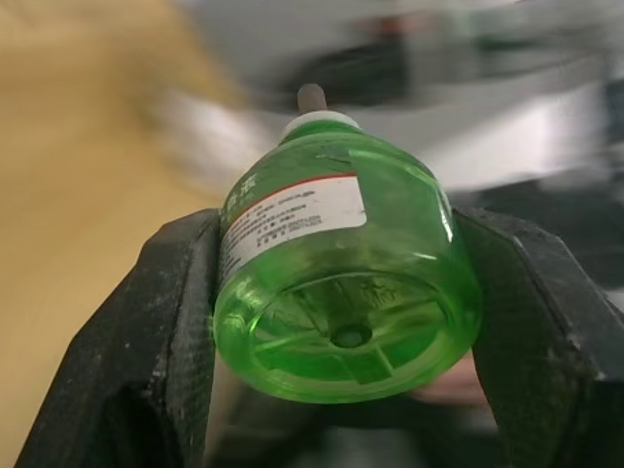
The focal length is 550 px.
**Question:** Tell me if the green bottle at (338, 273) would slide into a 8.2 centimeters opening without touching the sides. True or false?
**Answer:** true

